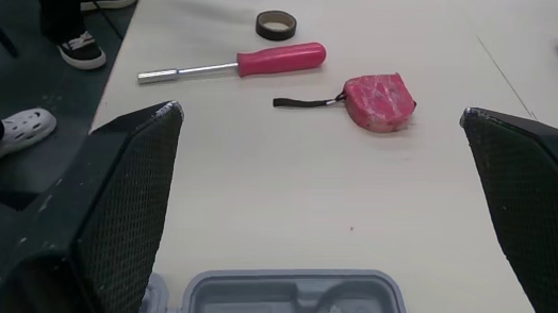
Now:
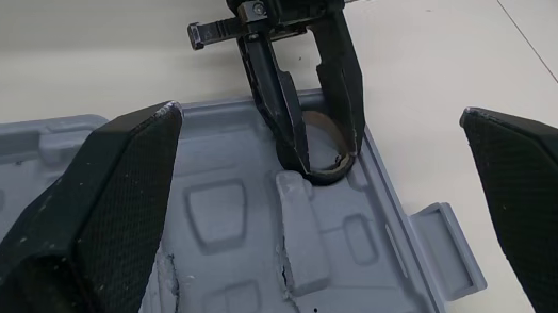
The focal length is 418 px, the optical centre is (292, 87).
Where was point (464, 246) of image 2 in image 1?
out of view
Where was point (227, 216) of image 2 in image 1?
out of view
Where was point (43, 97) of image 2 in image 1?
hidden
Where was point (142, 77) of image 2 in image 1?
[202, 230]
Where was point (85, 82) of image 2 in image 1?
hidden
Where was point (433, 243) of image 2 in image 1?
out of view
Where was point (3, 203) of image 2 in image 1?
out of view
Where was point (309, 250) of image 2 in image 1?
out of view
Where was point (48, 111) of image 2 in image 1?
hidden
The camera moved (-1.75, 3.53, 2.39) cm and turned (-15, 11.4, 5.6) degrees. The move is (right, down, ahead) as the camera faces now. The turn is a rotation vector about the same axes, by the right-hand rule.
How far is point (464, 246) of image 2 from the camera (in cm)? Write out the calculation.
Same point in image 1: out of view, so can't triangulate
Estimated depth ~ 18.5 cm
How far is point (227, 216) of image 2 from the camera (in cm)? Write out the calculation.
Same point in image 1: out of view, so can't triangulate
Estimated depth ~ 19.8 cm
